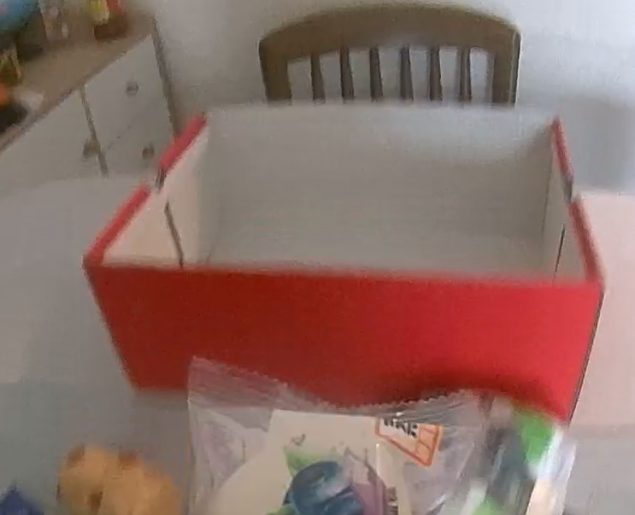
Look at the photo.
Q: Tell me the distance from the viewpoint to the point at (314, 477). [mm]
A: 112 mm
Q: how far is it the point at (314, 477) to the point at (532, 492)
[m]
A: 0.200 m
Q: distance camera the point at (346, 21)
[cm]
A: 105.7 cm
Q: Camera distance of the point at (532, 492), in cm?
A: 27.0 cm
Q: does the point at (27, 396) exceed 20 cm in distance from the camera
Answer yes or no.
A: yes
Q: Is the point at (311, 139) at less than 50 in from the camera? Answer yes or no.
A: yes
